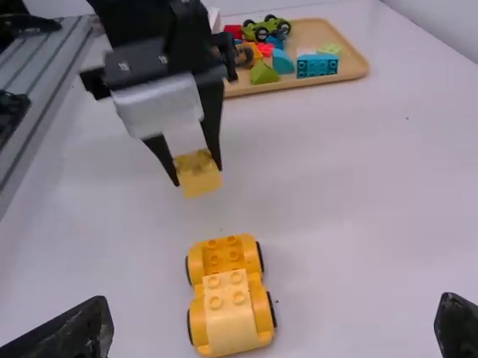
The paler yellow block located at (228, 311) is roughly 5 centimetres across.
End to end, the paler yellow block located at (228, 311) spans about 9 centimetres.
